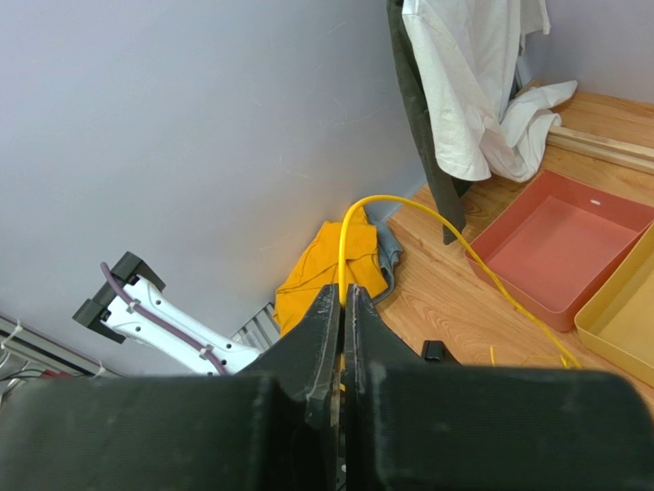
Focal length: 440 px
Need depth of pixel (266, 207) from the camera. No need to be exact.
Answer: 844 millimetres
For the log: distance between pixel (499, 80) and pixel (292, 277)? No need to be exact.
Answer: 542 millimetres
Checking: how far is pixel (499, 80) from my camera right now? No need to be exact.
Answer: 785 millimetres
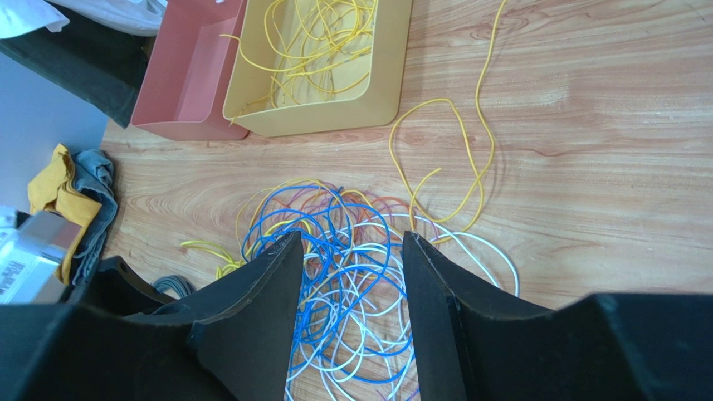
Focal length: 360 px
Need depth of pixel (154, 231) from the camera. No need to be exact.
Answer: 507 millimetres
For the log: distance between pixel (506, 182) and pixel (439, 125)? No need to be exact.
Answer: 77 millimetres
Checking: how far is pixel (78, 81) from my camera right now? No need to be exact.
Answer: 482 millimetres
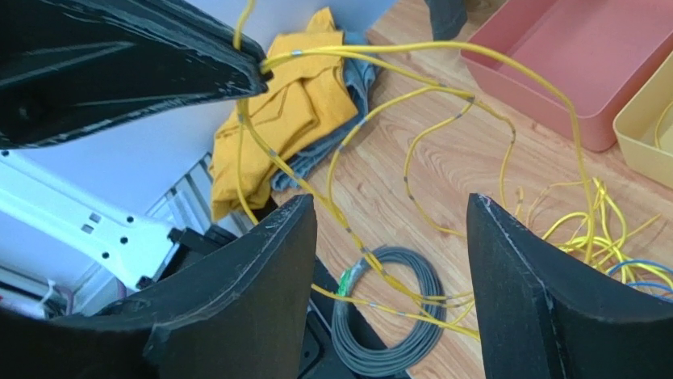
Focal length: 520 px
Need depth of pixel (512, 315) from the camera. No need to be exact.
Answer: 91 millimetres
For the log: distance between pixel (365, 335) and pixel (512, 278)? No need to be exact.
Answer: 440 millimetres
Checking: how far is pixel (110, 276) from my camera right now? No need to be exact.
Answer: 785 millimetres
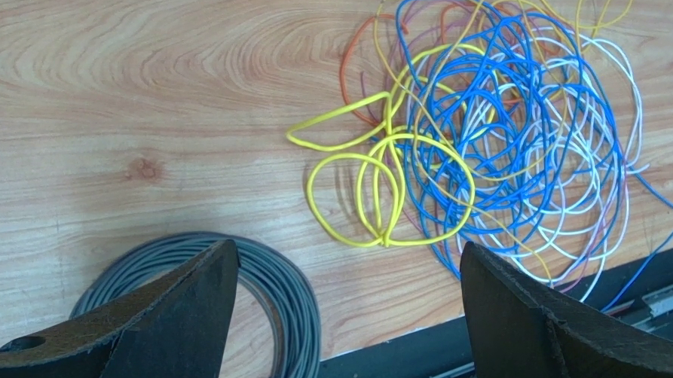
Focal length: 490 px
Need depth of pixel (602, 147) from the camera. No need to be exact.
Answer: 381 millimetres
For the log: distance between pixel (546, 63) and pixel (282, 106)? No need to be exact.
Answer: 201 millimetres
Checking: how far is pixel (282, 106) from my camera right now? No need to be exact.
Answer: 272 millimetres
